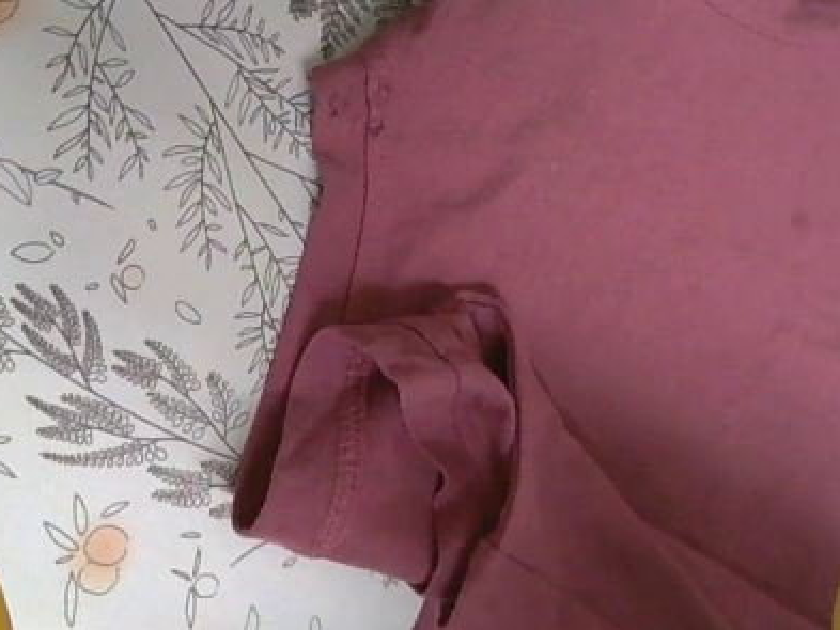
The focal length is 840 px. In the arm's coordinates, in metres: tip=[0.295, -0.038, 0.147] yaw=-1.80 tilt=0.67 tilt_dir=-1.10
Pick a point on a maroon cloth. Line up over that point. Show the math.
Maroon cloth: at (676, 317)
Going straight down, the gripper lands at: (142, 413)
Offset right in the picture ≈ 0.188 m
Offset up in the picture ≈ 0.015 m
Picture right, in the arm's axes = (cos(yaw), sin(yaw)) = (cos(-1.80), sin(-1.80)) = (-0.227, -0.974)
Picture up, in the arm's axes = (-sin(yaw), cos(yaw)) = (0.974, -0.227)
Move = offset right * picture right + offset up * picture up = 0.188 * (-0.227, -0.974) + 0.015 * (0.974, -0.227) = (-0.028, -0.187) m
Goal = tip + move = (0.295, -0.038) + (-0.028, -0.187) = (0.267, -0.225) m
Length of the move = sqrt((-0.028)^2 + (-0.187)^2) = 0.189 m
Already lined up (within 0.02 m)? 0.189 >= 0.02, so no
